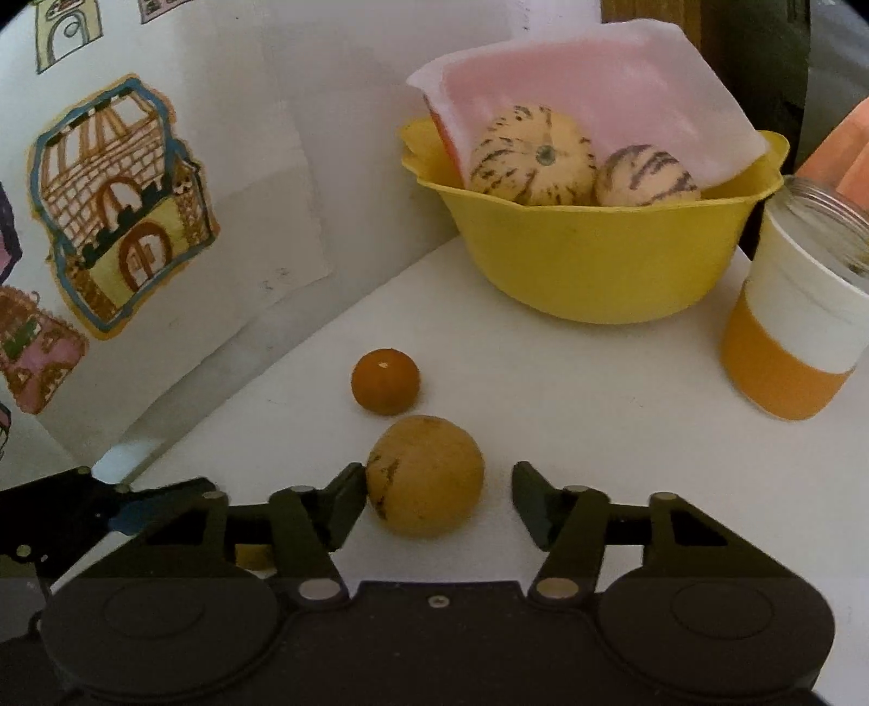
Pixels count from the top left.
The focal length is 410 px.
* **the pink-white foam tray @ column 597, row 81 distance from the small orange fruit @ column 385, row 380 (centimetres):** 18
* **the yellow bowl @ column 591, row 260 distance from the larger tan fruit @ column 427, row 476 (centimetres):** 10
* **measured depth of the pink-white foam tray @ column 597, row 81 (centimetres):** 15
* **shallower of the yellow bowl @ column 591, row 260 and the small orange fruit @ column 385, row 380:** yellow bowl
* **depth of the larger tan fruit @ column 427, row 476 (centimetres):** 14
